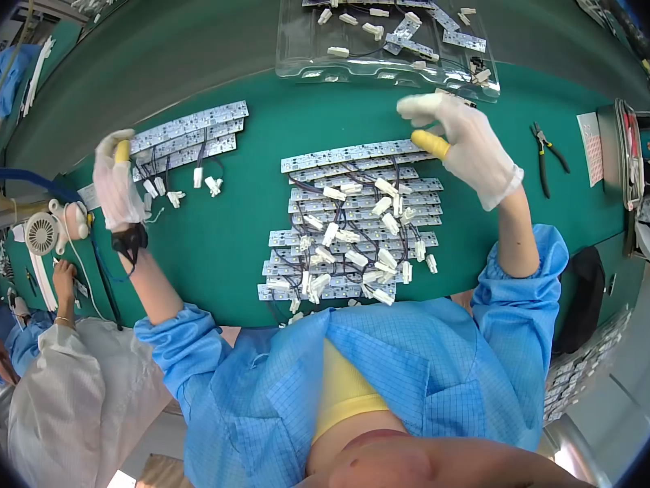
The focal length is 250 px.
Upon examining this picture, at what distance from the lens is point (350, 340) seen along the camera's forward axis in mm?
229

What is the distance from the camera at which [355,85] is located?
28.4cm

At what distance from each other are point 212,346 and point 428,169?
1.235 ft

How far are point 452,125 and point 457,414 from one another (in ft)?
0.819

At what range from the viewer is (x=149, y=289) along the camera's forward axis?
10.93 inches

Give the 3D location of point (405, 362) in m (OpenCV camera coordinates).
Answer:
(0.072, 0.106, 0.198)

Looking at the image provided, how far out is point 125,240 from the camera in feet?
0.733

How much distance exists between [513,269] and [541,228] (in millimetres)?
121

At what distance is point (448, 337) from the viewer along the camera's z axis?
0.232 m

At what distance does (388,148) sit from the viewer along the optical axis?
0.936 feet

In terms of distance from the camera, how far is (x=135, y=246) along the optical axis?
0.237 m

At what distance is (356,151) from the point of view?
0.287m

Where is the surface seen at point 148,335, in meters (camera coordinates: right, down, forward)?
(-0.259, 0.137, 0.282)

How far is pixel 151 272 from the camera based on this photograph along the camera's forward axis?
0.908 ft

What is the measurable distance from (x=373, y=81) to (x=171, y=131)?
268 mm

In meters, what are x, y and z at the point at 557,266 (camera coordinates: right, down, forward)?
(0.338, 0.036, 0.242)
